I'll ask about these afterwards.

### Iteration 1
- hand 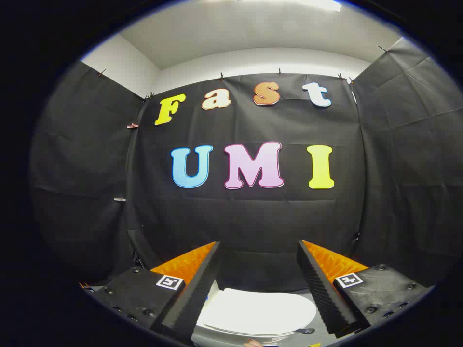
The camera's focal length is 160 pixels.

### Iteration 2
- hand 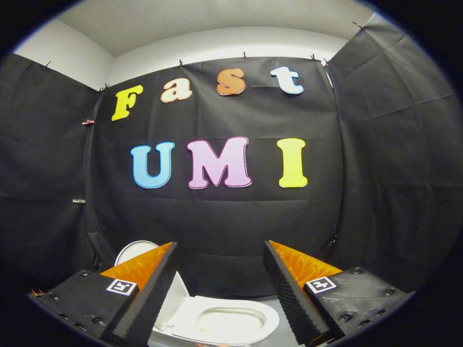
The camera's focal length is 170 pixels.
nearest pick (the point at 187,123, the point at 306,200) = the point at 306,200
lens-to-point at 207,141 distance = 97 centimeters
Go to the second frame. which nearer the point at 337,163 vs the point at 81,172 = the point at 337,163
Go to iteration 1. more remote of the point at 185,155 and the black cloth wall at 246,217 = the point at 185,155
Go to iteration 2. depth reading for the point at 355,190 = 77 centimeters
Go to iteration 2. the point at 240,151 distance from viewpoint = 93 centimeters
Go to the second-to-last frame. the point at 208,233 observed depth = 90 centimeters
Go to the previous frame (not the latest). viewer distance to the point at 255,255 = 80 centimeters
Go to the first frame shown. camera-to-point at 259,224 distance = 83 centimeters
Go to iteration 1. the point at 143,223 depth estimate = 107 centimeters
